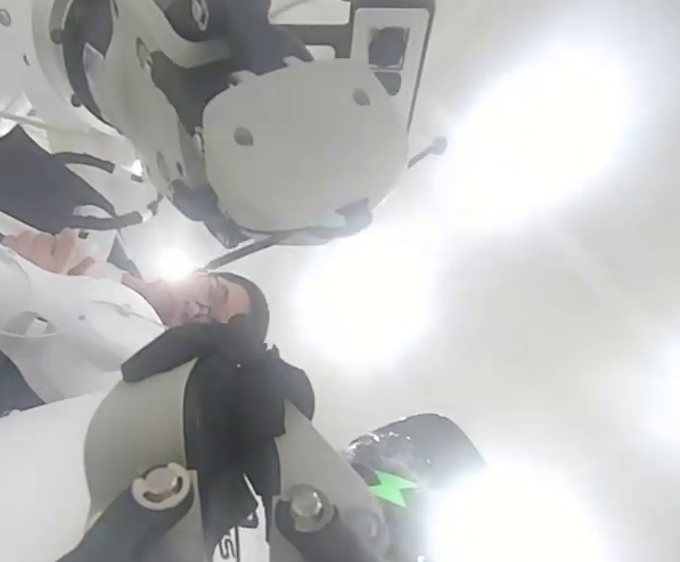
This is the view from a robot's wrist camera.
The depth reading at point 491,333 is 5.18 m.
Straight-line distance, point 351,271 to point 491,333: 1.55 m.
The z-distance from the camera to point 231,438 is 0.11 m.
